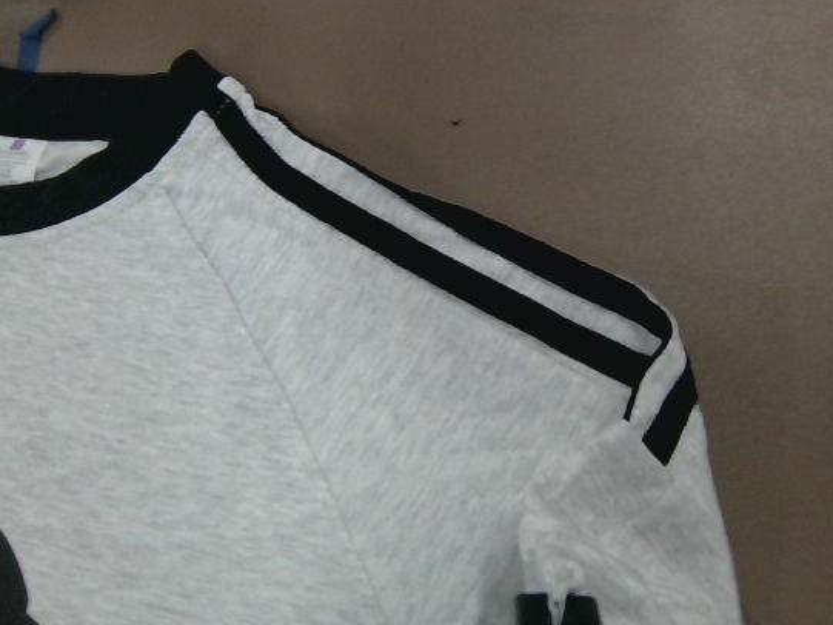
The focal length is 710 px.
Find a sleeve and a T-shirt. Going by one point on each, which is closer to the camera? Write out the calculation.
Sleeve: pixel (621, 524), depth ~ 19.9 cm
T-shirt: pixel (310, 394), depth ~ 24.1 cm
Compare the depths: 19.9 < 24.1
Answer: sleeve
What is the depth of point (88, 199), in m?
0.274
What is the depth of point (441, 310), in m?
0.244
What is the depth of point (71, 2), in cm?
29.8
